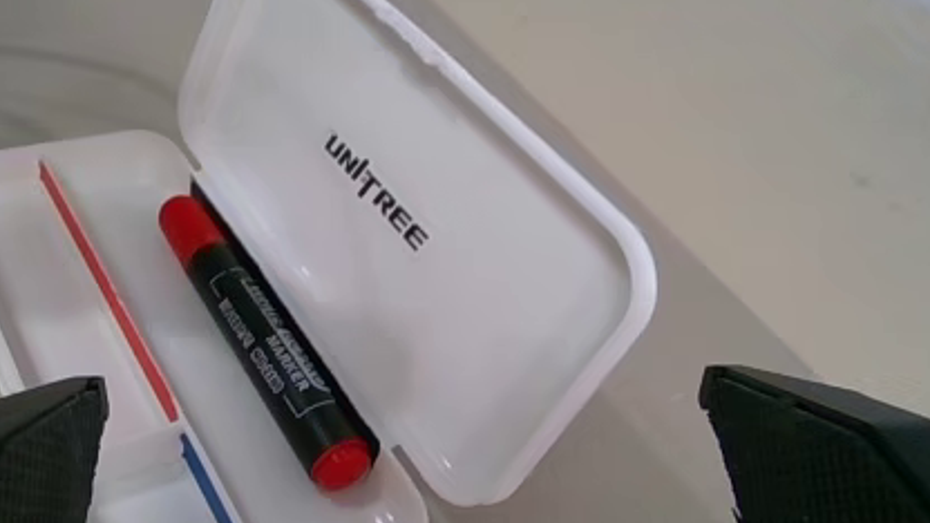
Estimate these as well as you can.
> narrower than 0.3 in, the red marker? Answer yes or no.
No.
